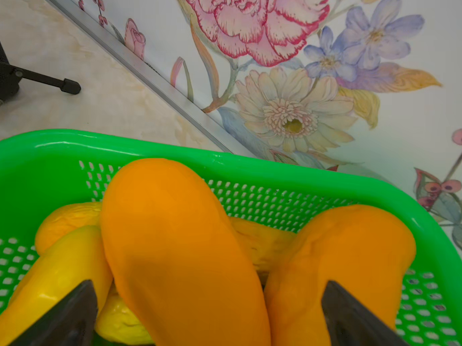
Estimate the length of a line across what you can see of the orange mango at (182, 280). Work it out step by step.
Actual size ≈ 7.0 cm
Edges: (131, 310), (244, 245)
Size in pixels = √((244 − 131)² + (310 − 245)²) = 130 px
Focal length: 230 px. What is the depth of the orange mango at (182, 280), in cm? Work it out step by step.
Distance from the camera = focal length × actual size / size in pixels = 230 × 7.0 / 130 = 12.4 cm
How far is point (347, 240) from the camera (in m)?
0.157
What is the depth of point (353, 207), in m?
0.182
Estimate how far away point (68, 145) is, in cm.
16.0
